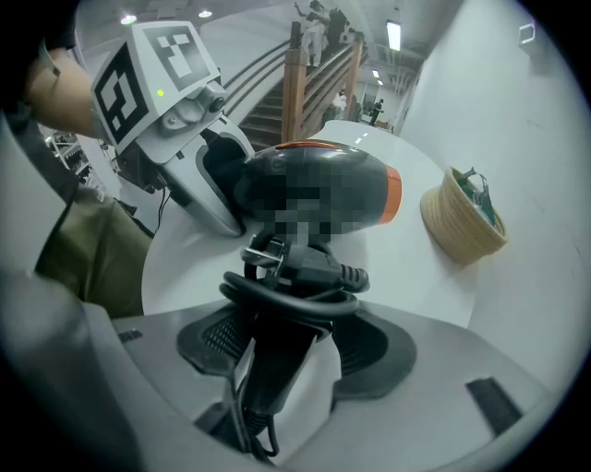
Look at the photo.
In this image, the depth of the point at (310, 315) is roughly 0.063 m.
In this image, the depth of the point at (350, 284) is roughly 0.091 m.
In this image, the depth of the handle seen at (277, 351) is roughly 0.084 m.
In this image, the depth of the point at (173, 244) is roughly 0.133 m.
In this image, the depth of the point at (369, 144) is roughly 0.413 m.
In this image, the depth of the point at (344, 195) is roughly 0.107 m.
